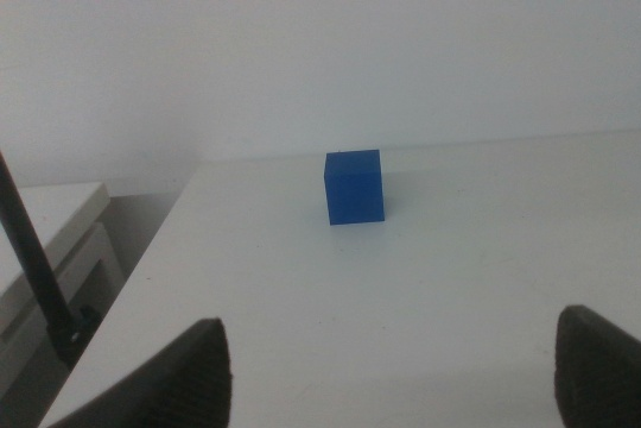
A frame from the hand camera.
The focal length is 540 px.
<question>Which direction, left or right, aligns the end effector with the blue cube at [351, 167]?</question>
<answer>Left, no doubt.</answer>
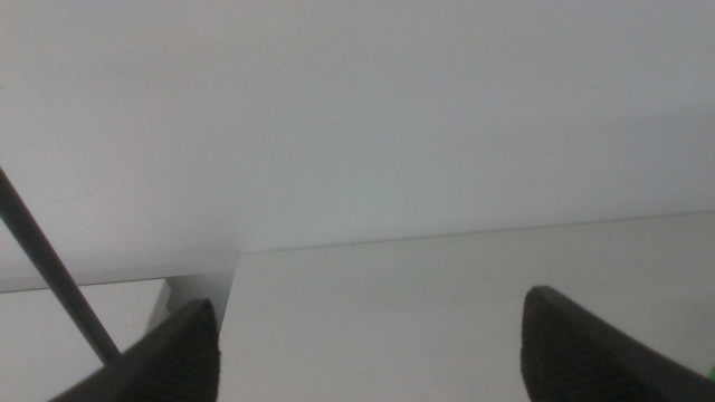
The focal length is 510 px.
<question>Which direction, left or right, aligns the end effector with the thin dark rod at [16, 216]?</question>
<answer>Left, no doubt.</answer>
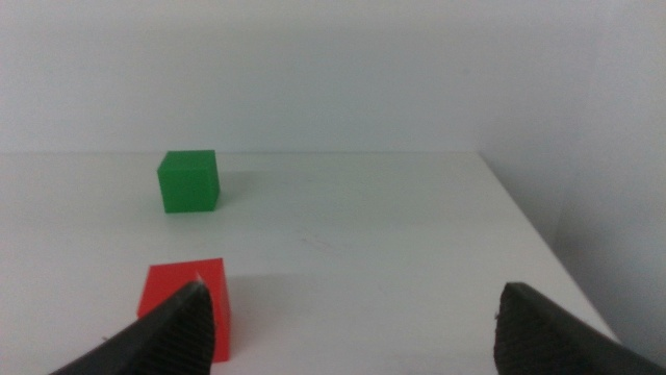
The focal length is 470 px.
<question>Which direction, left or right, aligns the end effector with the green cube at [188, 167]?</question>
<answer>Left, no doubt.</answer>
